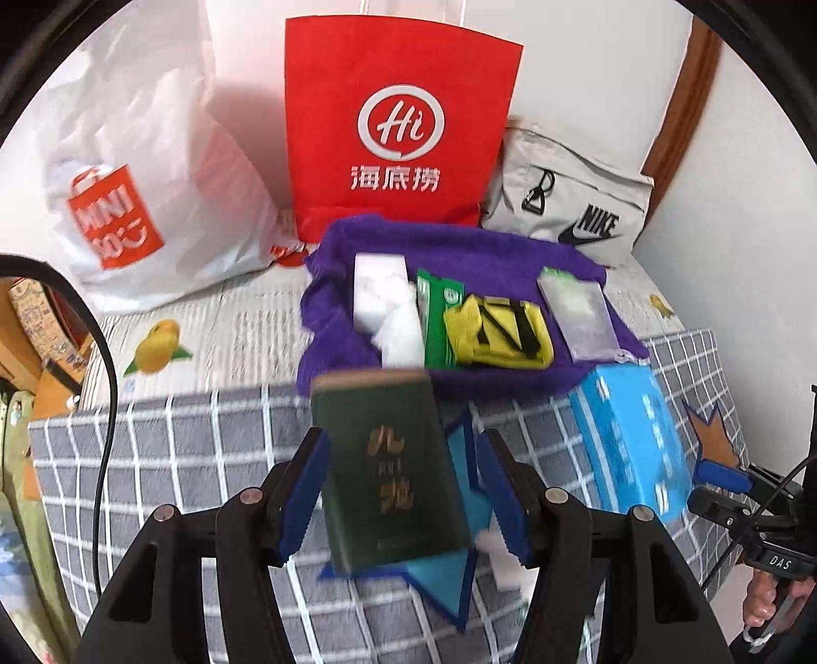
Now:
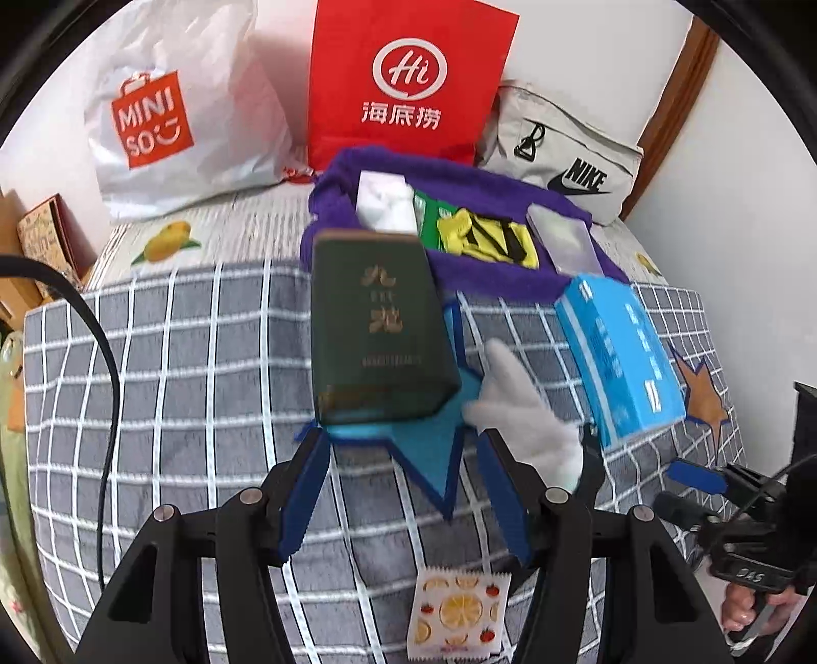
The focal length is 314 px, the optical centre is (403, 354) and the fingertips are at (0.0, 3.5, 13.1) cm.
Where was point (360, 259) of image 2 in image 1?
[364, 413]
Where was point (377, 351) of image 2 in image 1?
[389, 532]
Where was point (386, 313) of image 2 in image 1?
[396, 486]
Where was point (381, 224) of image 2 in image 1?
[382, 335]
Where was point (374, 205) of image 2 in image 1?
[373, 308]
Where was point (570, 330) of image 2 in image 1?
[584, 425]
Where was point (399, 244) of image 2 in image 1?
[405, 385]
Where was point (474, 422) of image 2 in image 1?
[485, 549]
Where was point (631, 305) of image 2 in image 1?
[648, 394]
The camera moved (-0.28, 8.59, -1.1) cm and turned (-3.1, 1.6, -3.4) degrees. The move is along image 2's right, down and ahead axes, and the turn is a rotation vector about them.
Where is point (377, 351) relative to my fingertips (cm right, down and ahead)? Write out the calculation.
Match in image 1: (389, 532)
Lens distortion: too large to triangulate
Depth ≈ 16.2 cm
Right of the camera = (x - centre x) × depth / focal length = (377 - 403) × 16.2 / 314 = -1.3 cm
Down from the camera = (y - centre y) × depth / focal length = (351 - 354) × 16.2 / 314 = -0.2 cm
From the fingertips = (right, down, depth) - fingertips = (-1.3, -0.2, 16.2) - (0.0, 3.5, 13.1) = (-1.3, -3.7, 3.1) cm
Would the fingertips close on that exact spot? no
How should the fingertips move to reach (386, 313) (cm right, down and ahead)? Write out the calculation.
Match in image 1: (396, 486)
Lens distortion: small
Without the rotation = (396, 486) rotated by (3.1, -1.6, 3.4) degrees = (380, 466)
Parallax in y = 466 - 313 = 153 px
Pixels from centre = 466 - 354 = 112 px
Depth = (focal length × move down - pixels from centre × move ahead) / parallax = (314 × 8.59 - 112 × (-1.1)) / 153 = (2697.26 - (-123.2)) / 153 = 2820.46 / 153 = 18.4 cm
Right of the camera = (x - centre x) × depth / focal length = (386 - 403) × 18.4 / 314 = -1.0 cm
Down from the camera = (y - centre y) × depth / focal length = (313 - 354) × 18.4 / 314 = -2.4 cm
From the fingertips = (right, down, depth) - fingertips = (-1.0, -2.4, 18.4) - (0.0, 3.5, 13.1) = (-1.0, -5.9, 5.3) cm
Would the fingertips close on that exact spot? no
